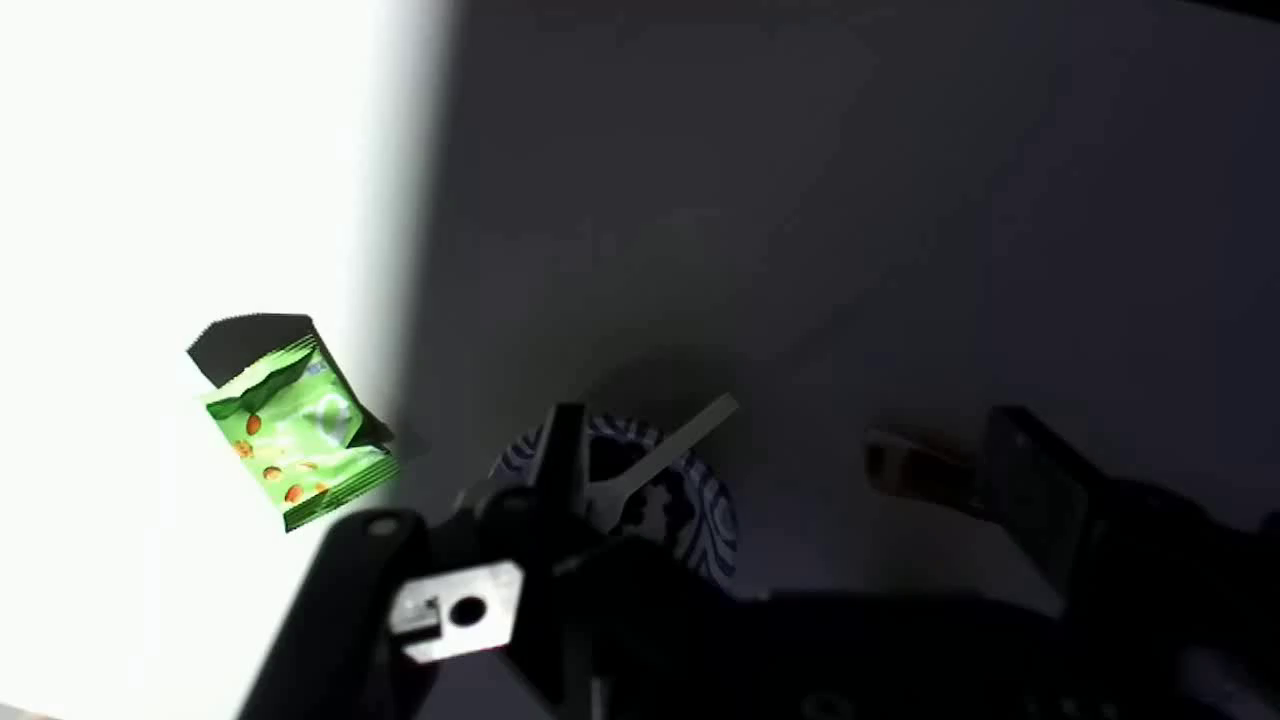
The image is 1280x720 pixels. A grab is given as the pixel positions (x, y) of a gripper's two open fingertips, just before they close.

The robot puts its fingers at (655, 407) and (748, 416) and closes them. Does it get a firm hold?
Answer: Yes

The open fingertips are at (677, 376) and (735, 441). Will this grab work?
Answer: Yes

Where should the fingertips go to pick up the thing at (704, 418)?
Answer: [[706, 384], [706, 436]]

